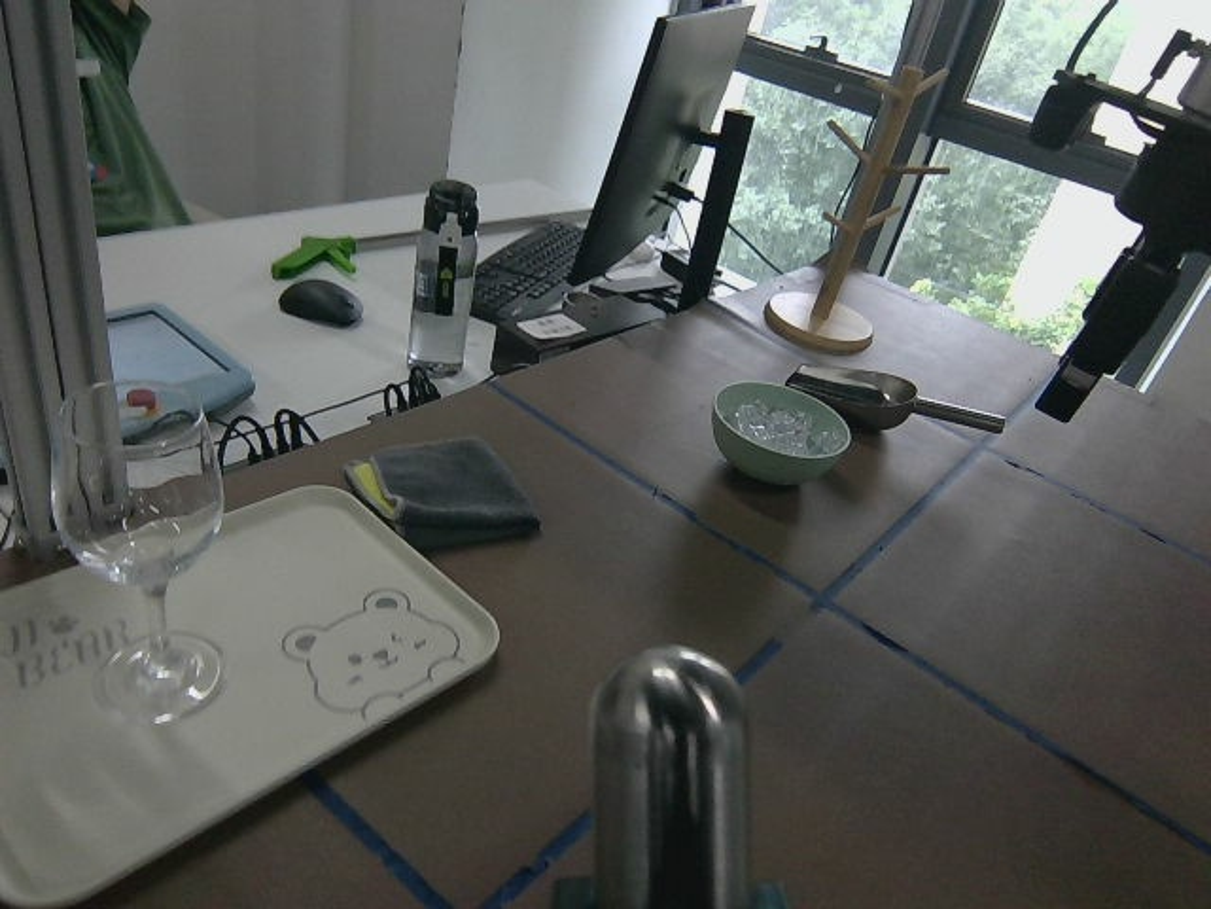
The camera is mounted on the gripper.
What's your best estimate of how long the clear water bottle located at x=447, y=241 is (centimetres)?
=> 22.4 cm
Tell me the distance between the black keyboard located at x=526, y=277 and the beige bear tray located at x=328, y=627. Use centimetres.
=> 69.7 cm
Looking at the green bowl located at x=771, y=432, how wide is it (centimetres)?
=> 11.6 cm
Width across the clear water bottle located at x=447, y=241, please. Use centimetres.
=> 6.4 cm
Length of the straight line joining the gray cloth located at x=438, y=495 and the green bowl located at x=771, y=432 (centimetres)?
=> 31.3 cm
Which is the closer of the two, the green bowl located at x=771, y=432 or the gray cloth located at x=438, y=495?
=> the gray cloth
